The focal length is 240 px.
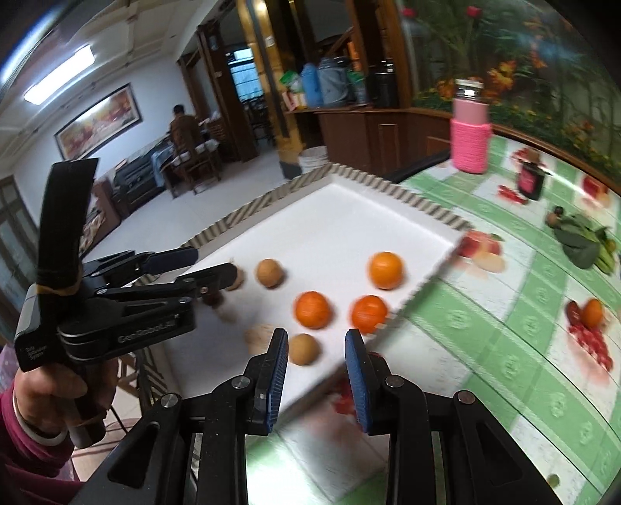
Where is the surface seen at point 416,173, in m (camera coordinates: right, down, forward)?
(0.188, -0.186, 0.374)

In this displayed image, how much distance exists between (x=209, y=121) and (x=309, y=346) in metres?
4.30

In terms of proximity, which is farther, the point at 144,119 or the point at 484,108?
the point at 144,119

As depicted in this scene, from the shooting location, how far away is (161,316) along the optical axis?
0.347ft

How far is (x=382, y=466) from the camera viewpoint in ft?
0.38

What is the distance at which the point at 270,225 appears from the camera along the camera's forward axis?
306 mm

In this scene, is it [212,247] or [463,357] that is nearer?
[463,357]

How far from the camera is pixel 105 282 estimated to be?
13.4 centimetres

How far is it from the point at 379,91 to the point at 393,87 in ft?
0.31

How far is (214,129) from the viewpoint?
310.8 centimetres

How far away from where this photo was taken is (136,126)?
2971mm

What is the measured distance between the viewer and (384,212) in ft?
0.95

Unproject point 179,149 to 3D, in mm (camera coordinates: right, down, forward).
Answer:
(-1659, -1589, 2351)

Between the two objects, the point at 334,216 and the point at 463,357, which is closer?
the point at 463,357

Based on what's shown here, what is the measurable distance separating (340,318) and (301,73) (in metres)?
1.79

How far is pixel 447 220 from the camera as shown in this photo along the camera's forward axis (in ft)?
0.76

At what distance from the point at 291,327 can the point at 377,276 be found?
87 mm

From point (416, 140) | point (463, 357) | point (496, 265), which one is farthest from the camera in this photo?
point (416, 140)

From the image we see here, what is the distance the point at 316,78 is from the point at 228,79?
230.3 cm

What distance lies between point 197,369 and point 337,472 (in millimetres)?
146

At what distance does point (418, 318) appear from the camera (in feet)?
0.63

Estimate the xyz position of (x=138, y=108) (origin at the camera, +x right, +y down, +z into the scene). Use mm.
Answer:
(-3313, -3199, 2795)

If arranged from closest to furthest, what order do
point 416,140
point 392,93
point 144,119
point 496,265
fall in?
point 496,265
point 392,93
point 416,140
point 144,119
